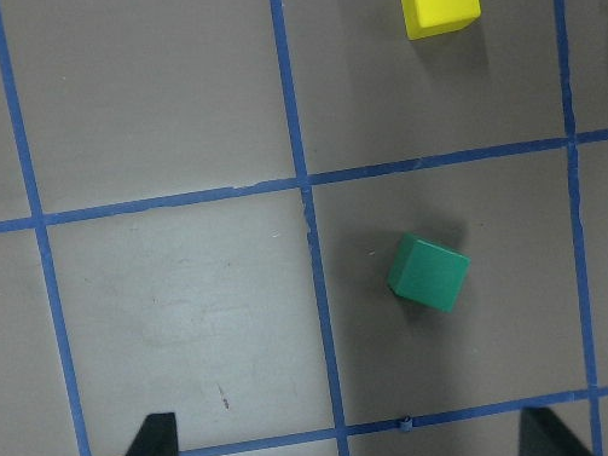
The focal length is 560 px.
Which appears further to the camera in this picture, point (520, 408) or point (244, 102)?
point (520, 408)

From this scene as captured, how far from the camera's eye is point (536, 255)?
51.2cm

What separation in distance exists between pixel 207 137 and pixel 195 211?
6.6cm

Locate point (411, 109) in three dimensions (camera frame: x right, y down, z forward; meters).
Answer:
(0.094, -0.104, 0.492)

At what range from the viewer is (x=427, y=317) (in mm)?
516

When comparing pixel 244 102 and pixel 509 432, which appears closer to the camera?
pixel 244 102

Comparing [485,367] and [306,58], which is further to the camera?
[485,367]

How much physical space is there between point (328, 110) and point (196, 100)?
11.5 centimetres

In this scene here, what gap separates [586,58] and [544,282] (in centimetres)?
20.2

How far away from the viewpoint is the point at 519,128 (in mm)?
497

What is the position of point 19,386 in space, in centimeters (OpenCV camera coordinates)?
(-26.0, 14.5, 51.3)

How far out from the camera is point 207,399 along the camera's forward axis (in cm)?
52.0

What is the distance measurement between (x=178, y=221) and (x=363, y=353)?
0.207 meters

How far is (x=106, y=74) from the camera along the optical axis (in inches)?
18.93

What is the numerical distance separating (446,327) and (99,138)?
1.162 ft

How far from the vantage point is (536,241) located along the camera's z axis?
0.510 m

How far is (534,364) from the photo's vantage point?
0.525m

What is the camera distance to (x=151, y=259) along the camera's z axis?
502 mm

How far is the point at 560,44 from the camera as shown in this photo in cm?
48.9

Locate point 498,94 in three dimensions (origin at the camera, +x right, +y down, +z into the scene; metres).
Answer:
(0.171, -0.117, 0.493)

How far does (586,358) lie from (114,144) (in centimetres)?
47.4
